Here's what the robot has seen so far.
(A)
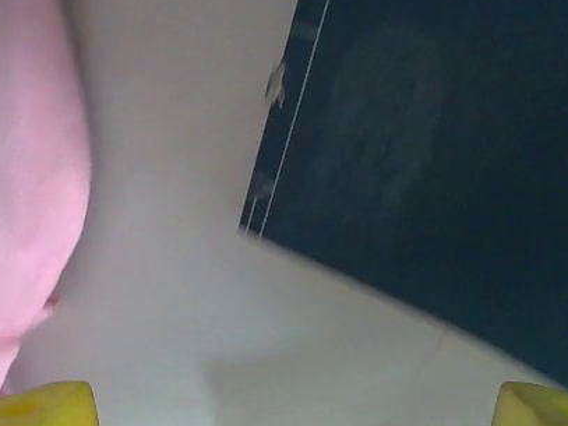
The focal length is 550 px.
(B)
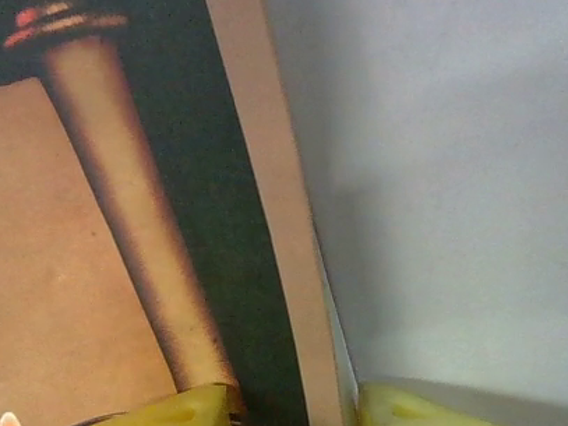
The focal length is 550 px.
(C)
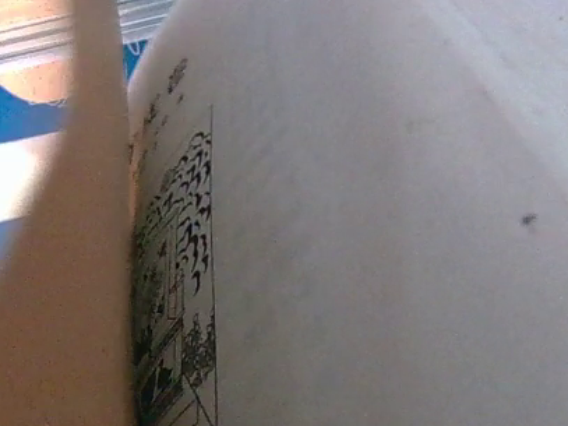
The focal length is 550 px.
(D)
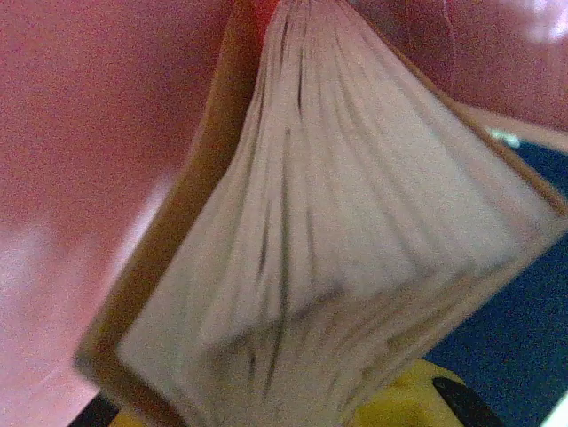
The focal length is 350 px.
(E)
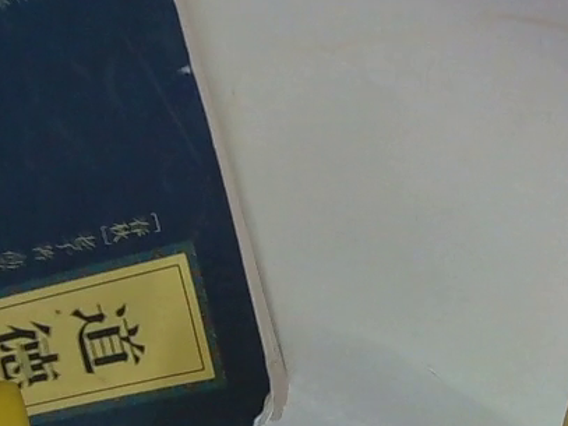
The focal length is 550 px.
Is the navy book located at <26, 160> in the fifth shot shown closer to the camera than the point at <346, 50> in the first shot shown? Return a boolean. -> true
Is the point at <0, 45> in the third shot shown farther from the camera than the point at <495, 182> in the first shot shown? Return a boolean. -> true
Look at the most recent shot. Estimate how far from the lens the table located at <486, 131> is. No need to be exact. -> around 131mm
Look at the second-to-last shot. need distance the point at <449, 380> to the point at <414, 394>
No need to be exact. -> around 9mm
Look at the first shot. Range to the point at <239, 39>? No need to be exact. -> around 184mm
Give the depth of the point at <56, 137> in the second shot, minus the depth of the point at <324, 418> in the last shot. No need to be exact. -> -72mm
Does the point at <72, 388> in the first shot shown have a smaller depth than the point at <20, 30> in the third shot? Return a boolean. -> true
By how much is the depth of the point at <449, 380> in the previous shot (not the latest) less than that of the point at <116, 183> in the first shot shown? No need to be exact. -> 151mm
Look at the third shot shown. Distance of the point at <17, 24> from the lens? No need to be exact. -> around 718mm
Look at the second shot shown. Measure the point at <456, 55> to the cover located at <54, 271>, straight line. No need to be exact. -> around 65mm
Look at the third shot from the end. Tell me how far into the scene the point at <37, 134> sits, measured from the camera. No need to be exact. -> around 738mm
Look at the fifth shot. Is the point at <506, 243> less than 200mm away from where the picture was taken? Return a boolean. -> true
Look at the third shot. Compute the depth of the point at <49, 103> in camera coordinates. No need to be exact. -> around 737mm
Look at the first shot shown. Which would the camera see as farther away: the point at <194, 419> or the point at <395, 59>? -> the point at <194, 419>
